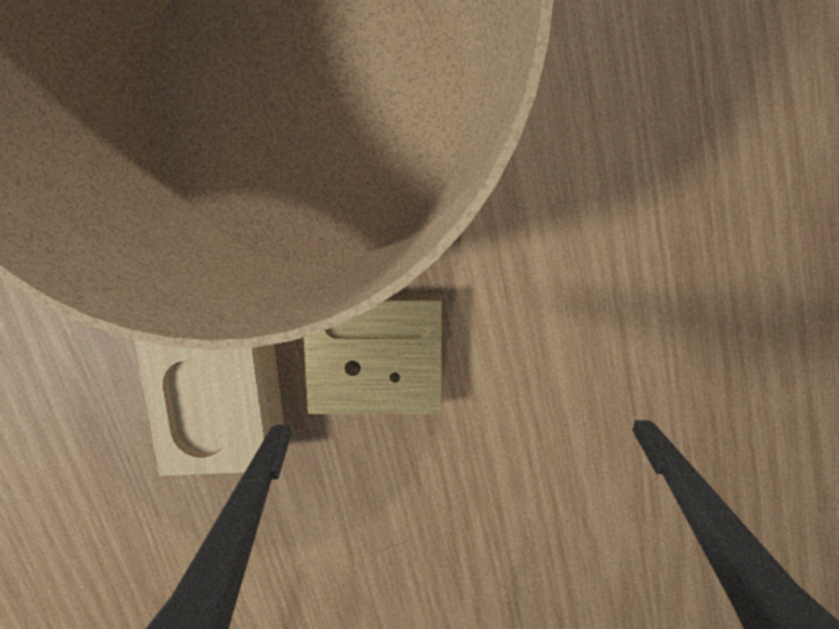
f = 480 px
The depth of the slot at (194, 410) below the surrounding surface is 5 mm.
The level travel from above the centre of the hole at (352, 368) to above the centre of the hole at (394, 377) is 20 mm.
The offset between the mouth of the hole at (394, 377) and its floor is 10 mm.
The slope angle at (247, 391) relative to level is 0°.
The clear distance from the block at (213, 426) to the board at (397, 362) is 18 mm.
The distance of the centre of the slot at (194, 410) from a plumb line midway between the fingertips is 119 mm.
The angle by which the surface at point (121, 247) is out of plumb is 4°.
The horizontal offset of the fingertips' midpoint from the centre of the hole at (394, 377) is 29 mm.
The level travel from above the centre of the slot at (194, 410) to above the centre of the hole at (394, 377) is 91 mm.
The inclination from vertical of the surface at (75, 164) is 4°.
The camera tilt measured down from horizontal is 78°.
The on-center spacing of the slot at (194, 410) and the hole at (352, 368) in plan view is 72 mm.
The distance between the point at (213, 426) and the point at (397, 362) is 91 mm.
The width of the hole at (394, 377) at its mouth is 5 mm.
